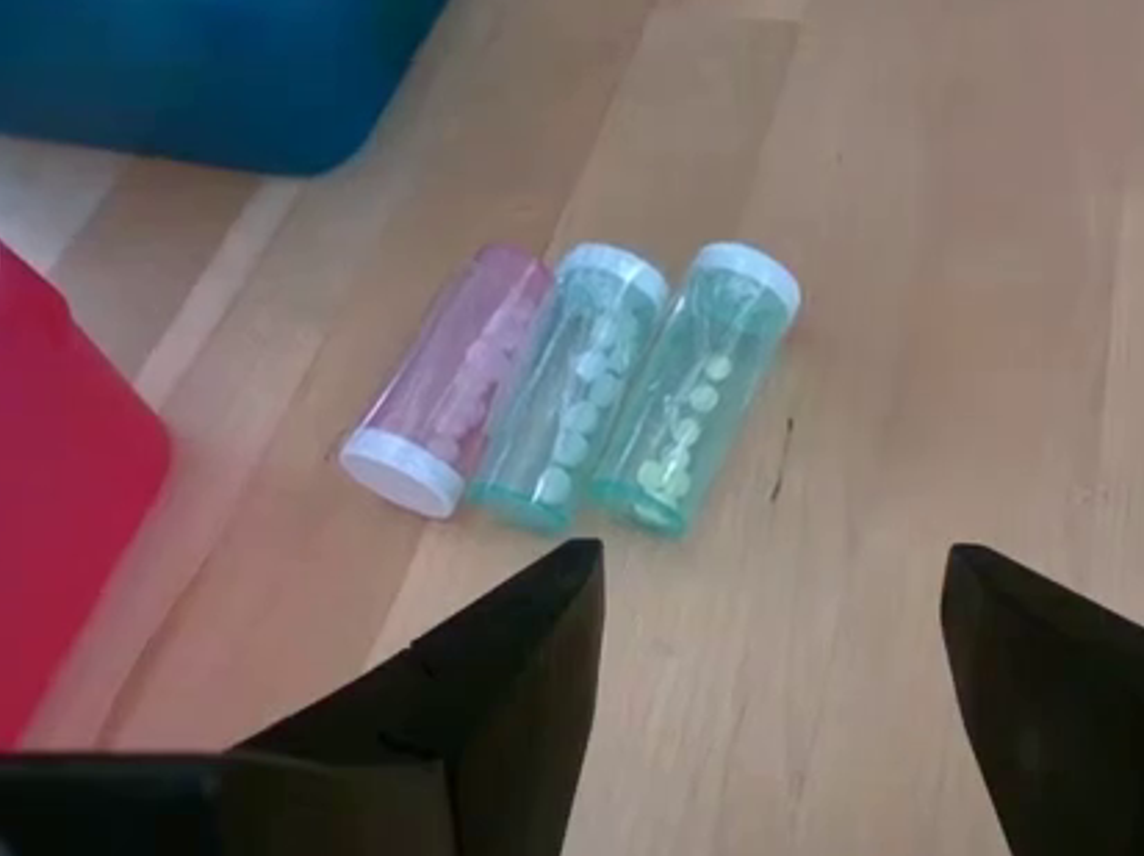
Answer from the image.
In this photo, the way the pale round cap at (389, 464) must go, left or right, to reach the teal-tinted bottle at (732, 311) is right.
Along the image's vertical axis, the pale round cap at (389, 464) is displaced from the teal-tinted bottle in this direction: down.
